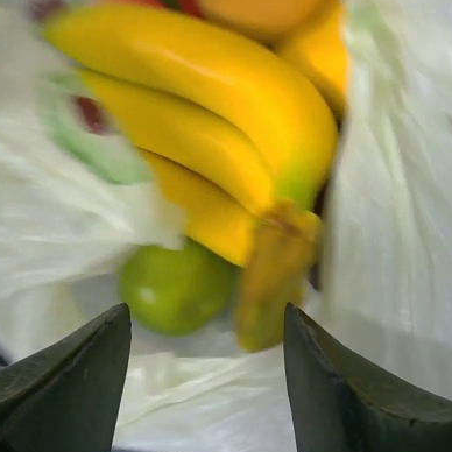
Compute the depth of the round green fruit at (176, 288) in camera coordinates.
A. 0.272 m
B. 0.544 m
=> A
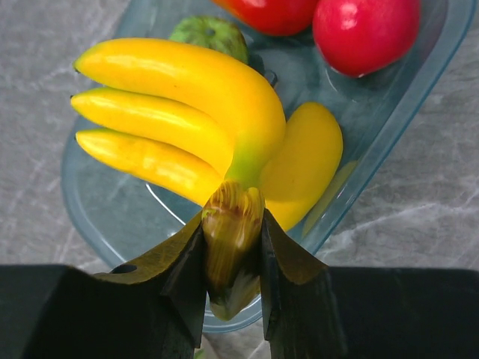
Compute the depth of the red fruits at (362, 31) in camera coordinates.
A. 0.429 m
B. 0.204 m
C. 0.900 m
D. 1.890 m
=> B
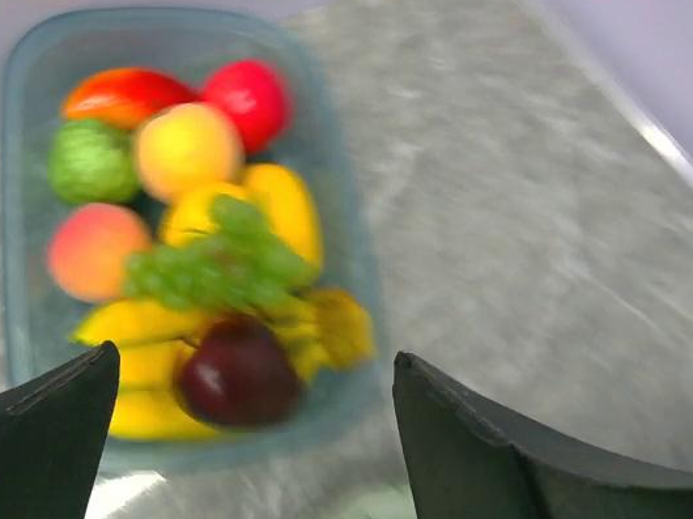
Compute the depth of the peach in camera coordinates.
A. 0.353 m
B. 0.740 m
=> A
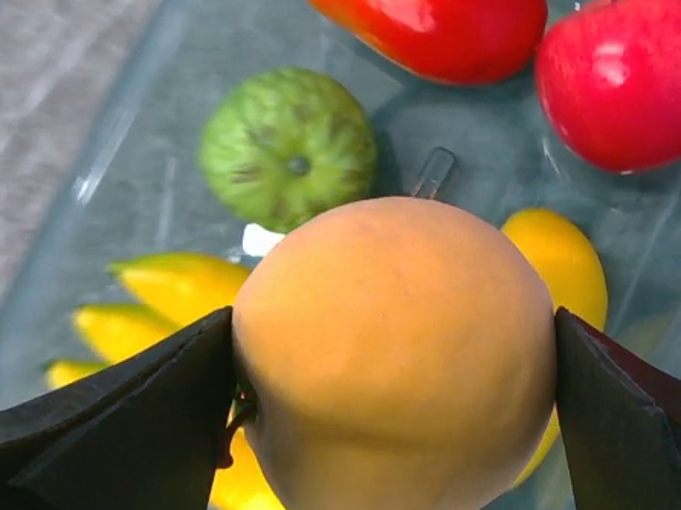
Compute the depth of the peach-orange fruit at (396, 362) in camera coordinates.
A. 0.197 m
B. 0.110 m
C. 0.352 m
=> B
